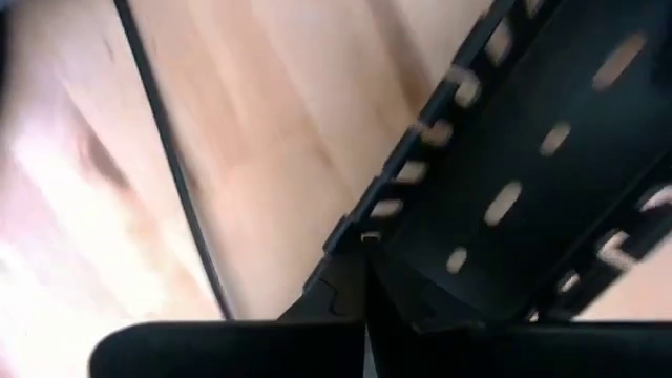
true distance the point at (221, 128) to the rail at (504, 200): 11.0 cm
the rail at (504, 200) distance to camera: 12.1 cm
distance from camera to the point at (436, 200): 12.6 cm
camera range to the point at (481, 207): 12.3 cm
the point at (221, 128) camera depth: 13.4 cm
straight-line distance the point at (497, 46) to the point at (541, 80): 1.8 cm
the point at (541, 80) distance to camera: 10.8 cm
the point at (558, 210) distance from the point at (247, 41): 12.5 cm
